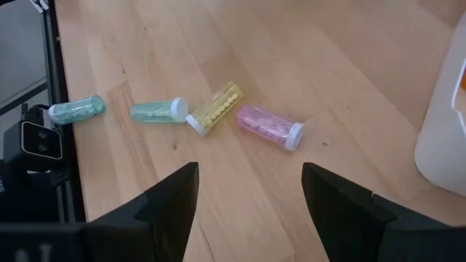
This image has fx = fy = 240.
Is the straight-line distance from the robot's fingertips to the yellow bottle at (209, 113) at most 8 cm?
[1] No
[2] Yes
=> [1]
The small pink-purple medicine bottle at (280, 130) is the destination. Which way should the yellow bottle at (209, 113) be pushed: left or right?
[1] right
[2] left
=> [1]
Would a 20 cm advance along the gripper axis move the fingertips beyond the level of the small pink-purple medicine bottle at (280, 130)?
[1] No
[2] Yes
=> [2]
